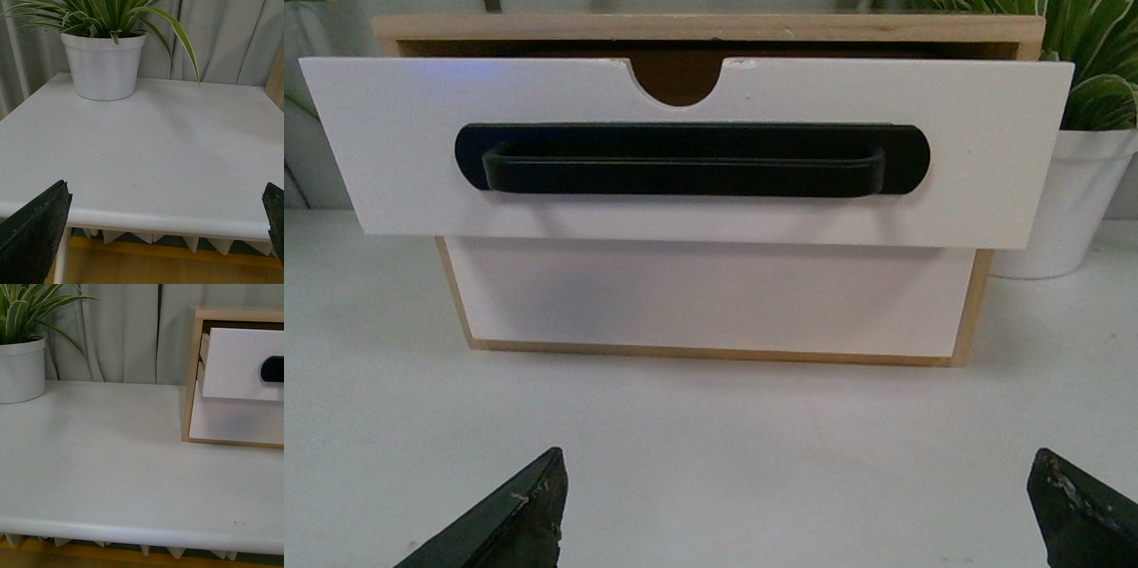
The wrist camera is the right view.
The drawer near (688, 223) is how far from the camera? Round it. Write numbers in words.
twenty-seven centimetres
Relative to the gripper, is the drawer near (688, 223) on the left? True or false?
true
